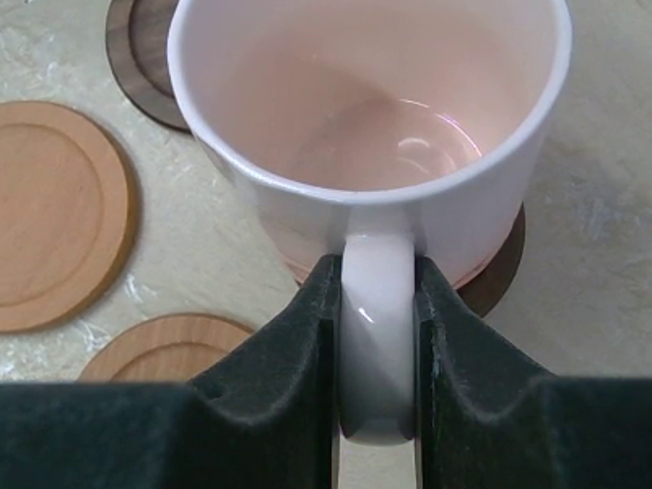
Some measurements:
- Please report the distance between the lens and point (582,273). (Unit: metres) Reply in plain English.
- The camera is 0.231 m from point (582,273).
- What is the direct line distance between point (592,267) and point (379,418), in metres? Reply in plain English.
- Just about 0.151 m.
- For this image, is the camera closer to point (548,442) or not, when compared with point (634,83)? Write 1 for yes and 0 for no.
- 1
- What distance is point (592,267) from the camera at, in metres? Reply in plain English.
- 0.231 m, roughly.
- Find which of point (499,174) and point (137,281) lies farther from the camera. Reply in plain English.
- Point (137,281) is the more distant one.
